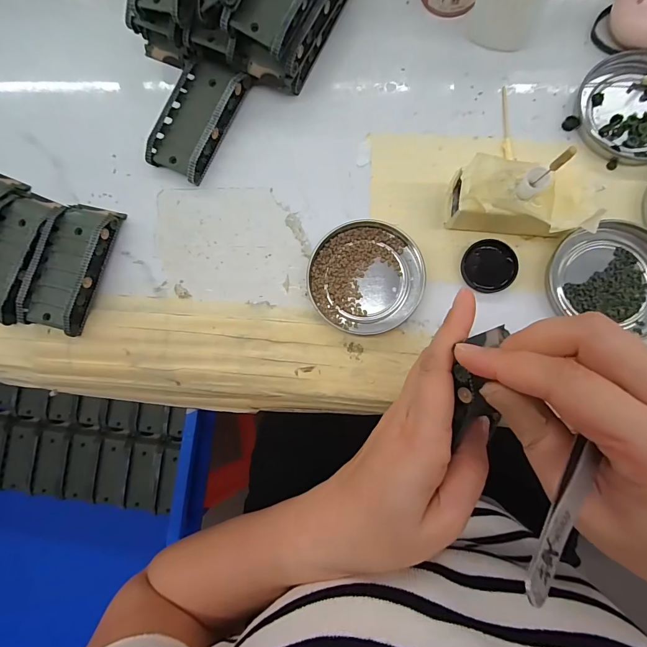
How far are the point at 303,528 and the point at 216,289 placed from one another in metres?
0.17

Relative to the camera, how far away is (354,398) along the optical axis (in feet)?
0.82

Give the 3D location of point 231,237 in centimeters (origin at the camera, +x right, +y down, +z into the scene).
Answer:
(-6.9, -6.5, 27.4)

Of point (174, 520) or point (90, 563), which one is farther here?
point (90, 563)

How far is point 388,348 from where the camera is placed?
0.830 ft

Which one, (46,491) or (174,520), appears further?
(46,491)

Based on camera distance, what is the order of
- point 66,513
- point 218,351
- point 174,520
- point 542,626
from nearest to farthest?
point 542,626 → point 218,351 → point 174,520 → point 66,513

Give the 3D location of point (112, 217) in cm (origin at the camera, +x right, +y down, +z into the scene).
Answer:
(-15.8, -7.9, 27.2)

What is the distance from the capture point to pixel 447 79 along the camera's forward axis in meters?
0.27

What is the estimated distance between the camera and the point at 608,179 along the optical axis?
25.2cm

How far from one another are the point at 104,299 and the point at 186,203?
95 millimetres

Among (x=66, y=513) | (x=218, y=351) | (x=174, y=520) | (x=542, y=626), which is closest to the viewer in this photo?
(x=542, y=626)

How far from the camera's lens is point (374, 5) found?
0.932 feet

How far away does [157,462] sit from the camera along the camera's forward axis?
1.585 ft

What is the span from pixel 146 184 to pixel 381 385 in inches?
9.33

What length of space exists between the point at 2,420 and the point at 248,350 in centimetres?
48.0

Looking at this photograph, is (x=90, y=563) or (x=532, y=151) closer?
(x=532, y=151)

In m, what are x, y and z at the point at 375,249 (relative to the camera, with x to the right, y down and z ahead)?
(0.037, -0.053, 0.260)

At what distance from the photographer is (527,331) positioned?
160 millimetres

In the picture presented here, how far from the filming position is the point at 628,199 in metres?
0.25

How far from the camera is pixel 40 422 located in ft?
1.67

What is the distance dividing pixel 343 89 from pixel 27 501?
0.63m

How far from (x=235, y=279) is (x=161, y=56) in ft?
0.65
